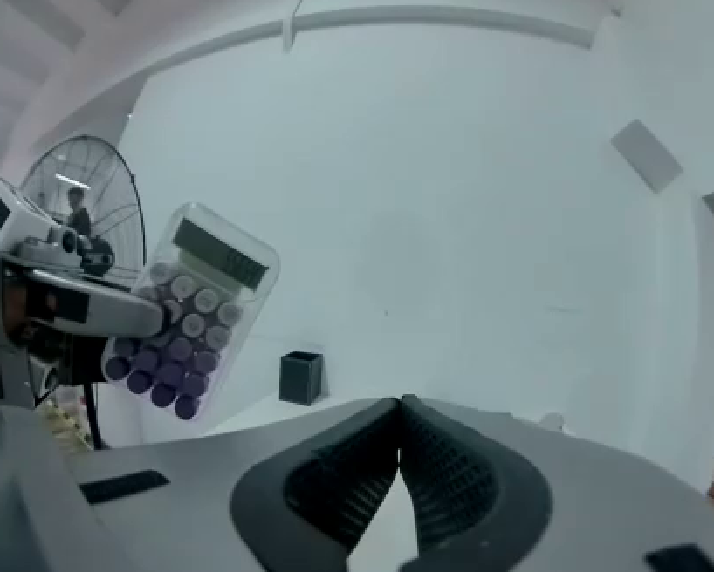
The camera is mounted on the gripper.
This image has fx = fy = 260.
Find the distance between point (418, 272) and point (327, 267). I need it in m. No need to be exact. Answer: 0.29 metres.
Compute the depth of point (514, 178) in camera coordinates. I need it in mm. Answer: 710 millimetres.
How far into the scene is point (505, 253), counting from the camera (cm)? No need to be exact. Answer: 71 centimetres.
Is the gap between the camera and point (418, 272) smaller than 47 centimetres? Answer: No.
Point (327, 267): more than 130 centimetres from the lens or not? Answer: No.
